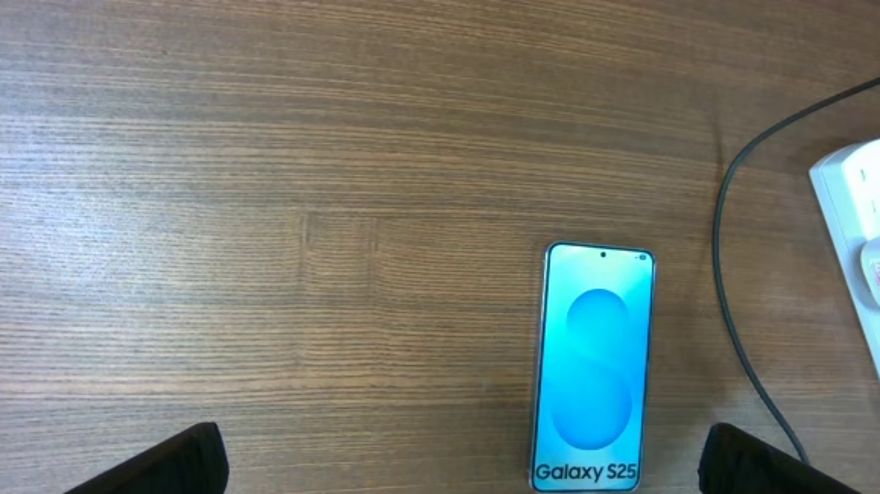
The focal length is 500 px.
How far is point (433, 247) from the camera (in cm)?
27.9
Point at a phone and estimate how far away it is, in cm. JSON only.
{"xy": [598, 280], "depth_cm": 29.1}
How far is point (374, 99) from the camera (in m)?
0.272
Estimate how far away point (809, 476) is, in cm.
7.0
